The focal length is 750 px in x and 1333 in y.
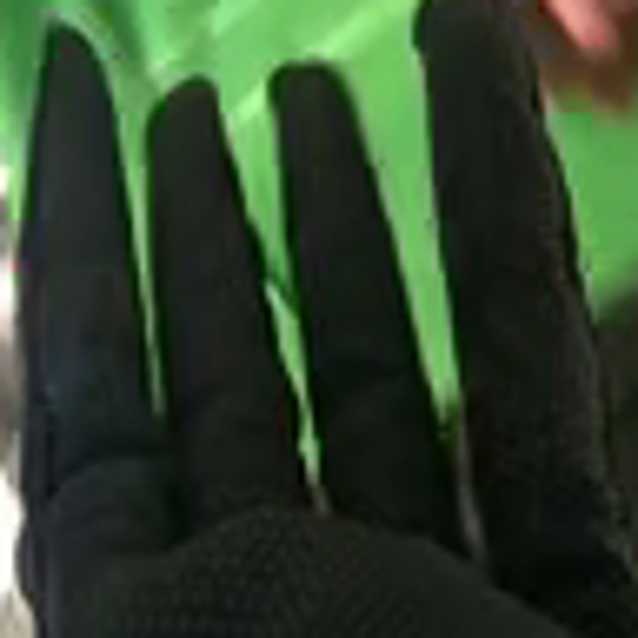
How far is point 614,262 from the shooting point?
1.508m

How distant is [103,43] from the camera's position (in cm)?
140.0

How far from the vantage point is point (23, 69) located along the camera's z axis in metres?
1.411

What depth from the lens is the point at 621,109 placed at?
0.867 metres

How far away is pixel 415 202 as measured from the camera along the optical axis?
1.490 meters

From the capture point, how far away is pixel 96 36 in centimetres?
139.6
